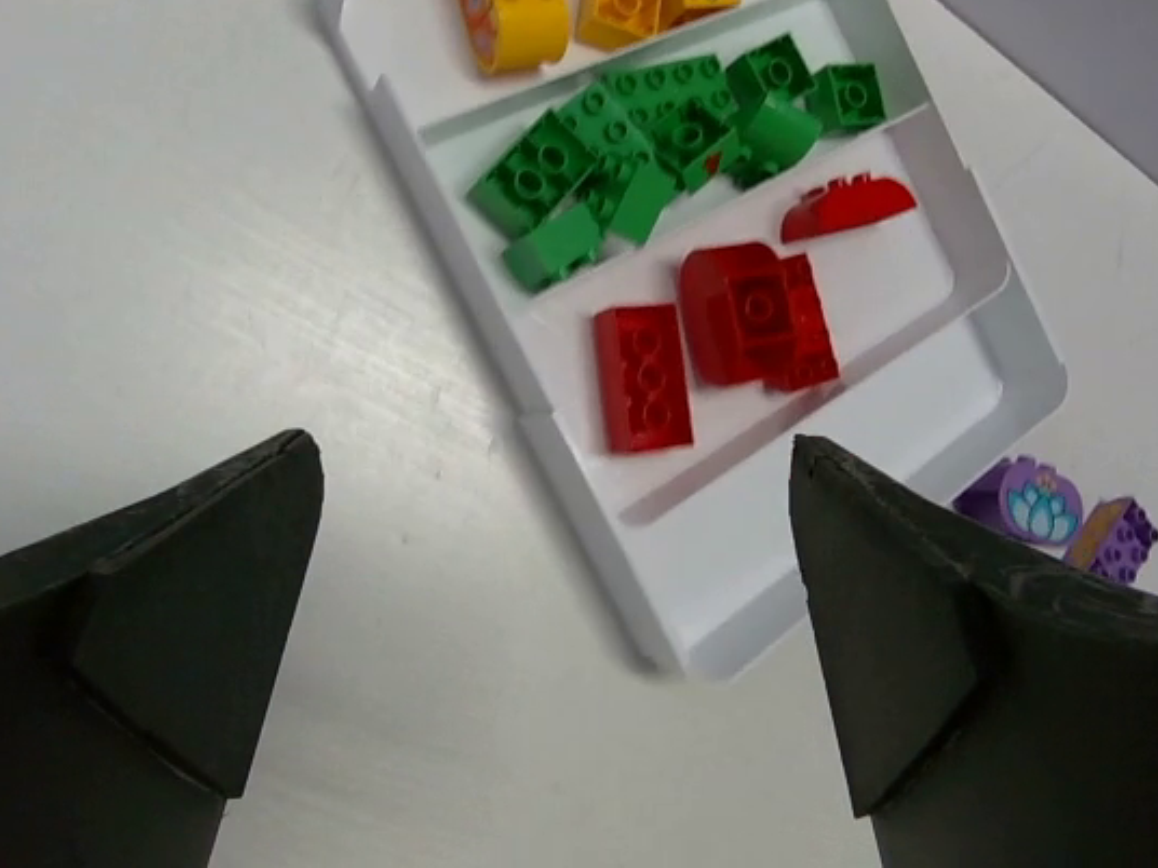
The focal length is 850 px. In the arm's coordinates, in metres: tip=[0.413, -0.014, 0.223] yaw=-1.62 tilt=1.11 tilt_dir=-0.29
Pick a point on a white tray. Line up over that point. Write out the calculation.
White tray: pixel (711, 577)
Spot straight below the gripper: (345, 481)
Offset right in the picture ≈ 0.167 m
Offset up in the picture ≈ -0.042 m
Picture right, in the arm's axes = (cos(yaw), sin(yaw)) = (cos(-1.62), sin(-1.62)) = (-0.049, -0.999)
Picture up, in the arm's axes = (-sin(yaw), cos(yaw)) = (0.999, -0.049)
Move = offset right × picture right + offset up × picture up = 0.167 × (-0.049, -0.999) + (-0.042) × (0.999, -0.049) = (-0.050, -0.165) m
Target = tip + move = (0.413, -0.014) + (-0.050, -0.165) = (0.363, -0.179) m
Distance to move = √((-0.050)² + (-0.165)²) = 0.172 m
Lined up already (within 0.02 m)? 0.172 ≥ 0.02, so no
